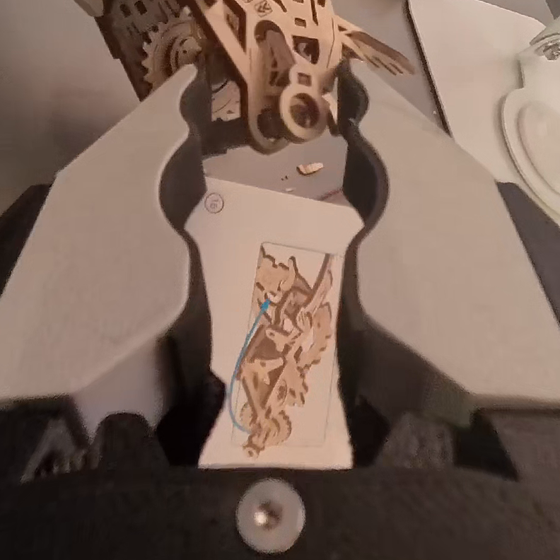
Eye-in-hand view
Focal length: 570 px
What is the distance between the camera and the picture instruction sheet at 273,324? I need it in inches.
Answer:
Approx. 7.7 in.
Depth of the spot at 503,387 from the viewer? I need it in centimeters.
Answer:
Approx. 7.0 cm.
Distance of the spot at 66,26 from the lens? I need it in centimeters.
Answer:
Approx. 18.9 cm.
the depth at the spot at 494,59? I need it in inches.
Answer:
Approx. 13.3 in.
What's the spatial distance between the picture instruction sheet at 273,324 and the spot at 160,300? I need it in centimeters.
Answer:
Approx. 11.9 cm.
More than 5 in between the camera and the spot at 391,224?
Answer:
No.
